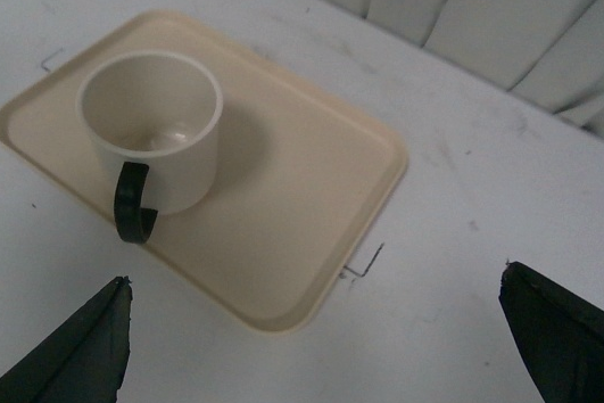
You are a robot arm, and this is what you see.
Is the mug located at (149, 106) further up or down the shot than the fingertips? Up
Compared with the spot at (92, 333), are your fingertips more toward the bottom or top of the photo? Top
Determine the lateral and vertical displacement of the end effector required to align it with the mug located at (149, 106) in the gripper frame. Left: 3.8 inches, down: 2.5 inches
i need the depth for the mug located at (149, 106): 14.3 inches
